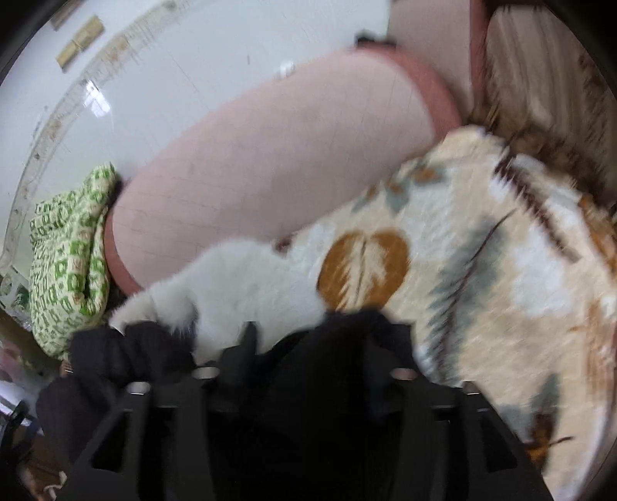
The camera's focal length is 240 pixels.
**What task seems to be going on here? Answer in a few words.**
Handling dark clothing or cloth

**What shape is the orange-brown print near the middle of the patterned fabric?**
It is roughly heart-shaped.

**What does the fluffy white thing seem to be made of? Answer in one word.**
Fur

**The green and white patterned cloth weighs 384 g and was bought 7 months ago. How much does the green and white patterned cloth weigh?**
The green and white patterned cloth weighs 384 g.

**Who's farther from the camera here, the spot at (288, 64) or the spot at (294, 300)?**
The spot at (288, 64)

